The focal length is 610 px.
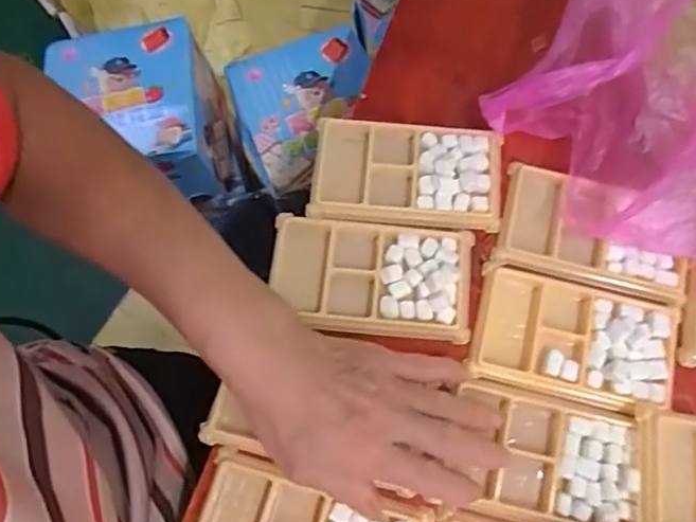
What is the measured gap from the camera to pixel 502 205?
1.449 feet

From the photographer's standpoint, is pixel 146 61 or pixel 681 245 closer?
pixel 681 245

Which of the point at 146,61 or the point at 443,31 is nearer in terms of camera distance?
the point at 443,31

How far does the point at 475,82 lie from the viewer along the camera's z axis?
0.47 m

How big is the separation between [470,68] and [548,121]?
0.255 ft

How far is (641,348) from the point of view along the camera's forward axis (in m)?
0.39

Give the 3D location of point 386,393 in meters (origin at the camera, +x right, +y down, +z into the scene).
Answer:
(0.022, 0.076, 0.348)

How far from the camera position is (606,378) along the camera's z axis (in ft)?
1.26

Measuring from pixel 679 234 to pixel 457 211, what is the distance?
15.0cm

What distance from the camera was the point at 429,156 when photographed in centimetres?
43.6

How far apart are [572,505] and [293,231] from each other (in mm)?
254

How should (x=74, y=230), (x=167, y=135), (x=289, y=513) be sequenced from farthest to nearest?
(x=167, y=135), (x=289, y=513), (x=74, y=230)

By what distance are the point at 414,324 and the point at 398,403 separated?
6.8cm

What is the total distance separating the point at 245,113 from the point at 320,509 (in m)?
0.41

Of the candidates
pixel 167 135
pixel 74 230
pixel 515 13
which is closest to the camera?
pixel 74 230

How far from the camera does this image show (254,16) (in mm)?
1119

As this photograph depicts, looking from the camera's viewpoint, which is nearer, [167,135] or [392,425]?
[392,425]

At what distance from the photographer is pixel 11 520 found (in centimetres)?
21.0

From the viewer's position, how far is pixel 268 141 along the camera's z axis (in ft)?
2.01

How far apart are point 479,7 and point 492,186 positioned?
0.552 ft

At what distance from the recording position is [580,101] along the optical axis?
1.424 ft

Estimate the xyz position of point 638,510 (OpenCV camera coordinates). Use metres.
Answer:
(0.178, 0.154, 0.360)

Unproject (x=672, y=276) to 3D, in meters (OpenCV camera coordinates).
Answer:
(0.228, 0.011, 0.407)
